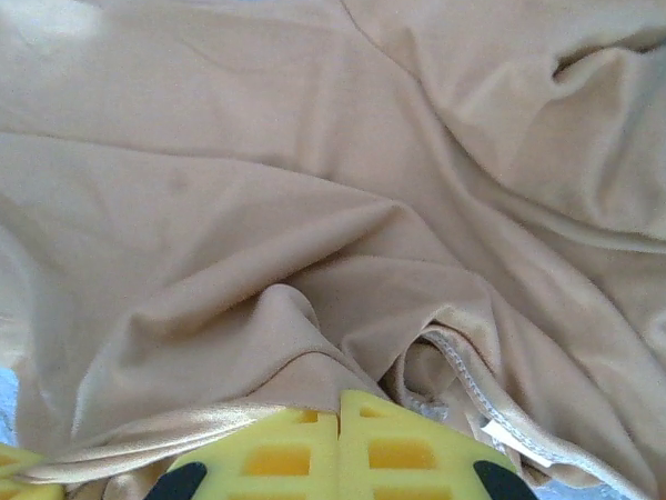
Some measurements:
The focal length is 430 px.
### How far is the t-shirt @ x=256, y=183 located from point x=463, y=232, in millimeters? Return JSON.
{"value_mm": 92}

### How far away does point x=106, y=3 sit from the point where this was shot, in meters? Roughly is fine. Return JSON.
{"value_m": 0.23}

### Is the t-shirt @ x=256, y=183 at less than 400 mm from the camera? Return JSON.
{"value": true}

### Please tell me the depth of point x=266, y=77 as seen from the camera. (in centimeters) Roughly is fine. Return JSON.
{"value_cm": 20}

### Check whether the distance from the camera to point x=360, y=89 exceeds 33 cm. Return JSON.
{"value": false}

